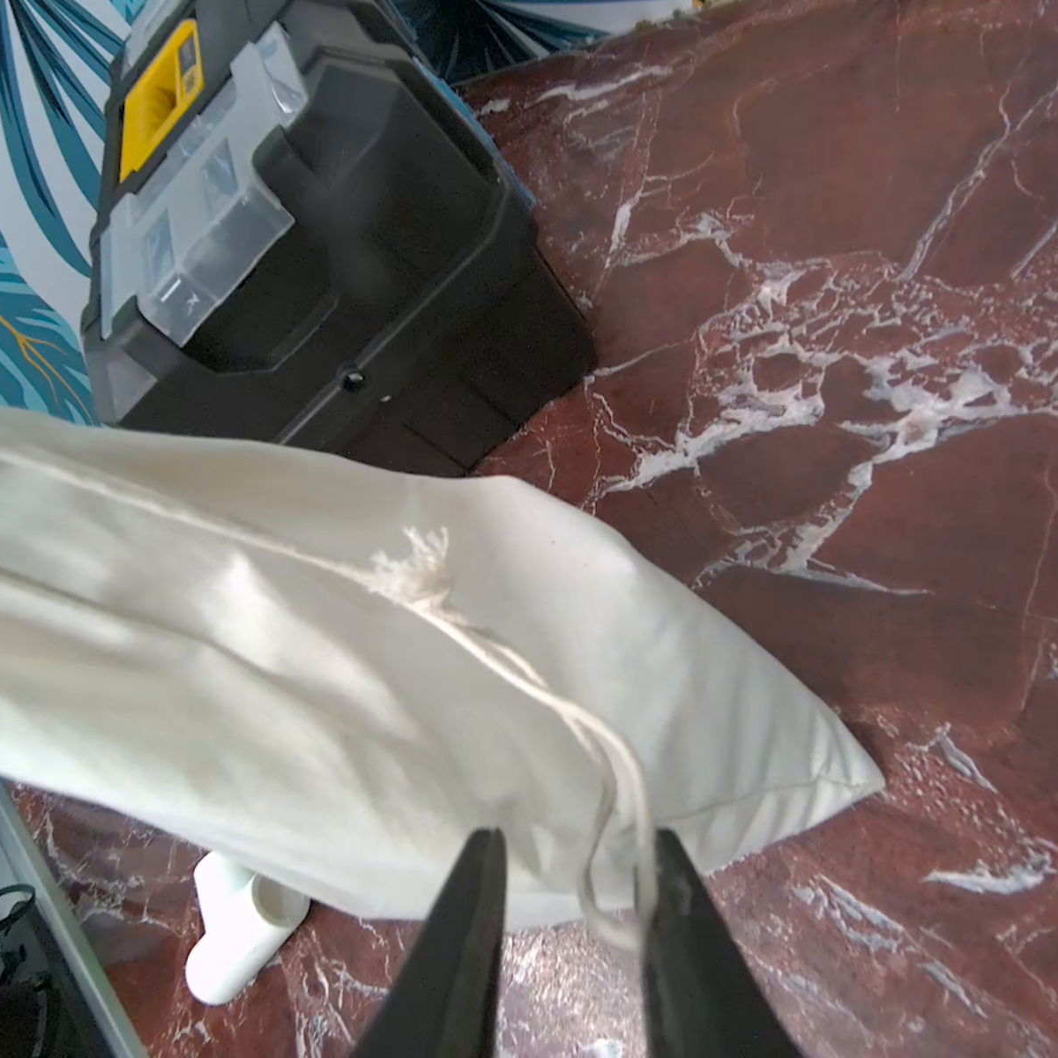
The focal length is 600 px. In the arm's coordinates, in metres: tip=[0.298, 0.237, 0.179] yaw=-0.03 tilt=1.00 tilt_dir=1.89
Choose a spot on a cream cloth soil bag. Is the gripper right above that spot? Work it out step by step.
Cream cloth soil bag: pixel (138, 619)
Going straight down, the gripper lands at: (729, 845)
Offset right in the picture: about -0.068 m
Offset up in the picture: about 0.036 m
Picture right, in the arm's axes = (cos(yaw), sin(yaw)) = (cos(-0.03), sin(-0.03)) = (1.000, -0.030)
Picture up, in the arm's axes = (-sin(yaw), cos(yaw)) = (0.030, 1.000)
Move = offset right * picture right + offset up * picture up = -0.068 * (1.000, -0.030) + 0.036 * (0.030, 1.000) = (-0.067, 0.038) m
Target = tip + move = (0.298, 0.237) + (-0.067, 0.038) = (0.231, 0.275) m
Distance to move = sqrt((-0.067)^2 + 0.038^2) = 0.077 m
Lined up (within 0.02 m)? 0.077 >= 0.02, so no
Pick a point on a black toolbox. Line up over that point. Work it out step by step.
Black toolbox: pixel (327, 295)
Going straight down, the gripper lands at: (729, 845)
Offset right in the picture: about -0.128 m
Offset up in the picture: about 0.191 m
Picture right, in the arm's axes = (cos(yaw), sin(yaw)) = (cos(-0.03), sin(-0.03)) = (1.000, -0.030)
Picture up, in the arm's axes = (-sin(yaw), cos(yaw)) = (0.030, 1.000)
Move = offset right * picture right + offset up * picture up = -0.128 * (1.000, -0.030) + 0.191 * (0.030, 1.000) = (-0.122, 0.195) m
Target = tip + move = (0.298, 0.237) + (-0.122, 0.195) = (0.176, 0.432) m
Distance to move = sqrt((-0.122)^2 + 0.195^2) = 0.230 m
Lined up before the move (within 0.02 m)? 0.230 >= 0.02, so no
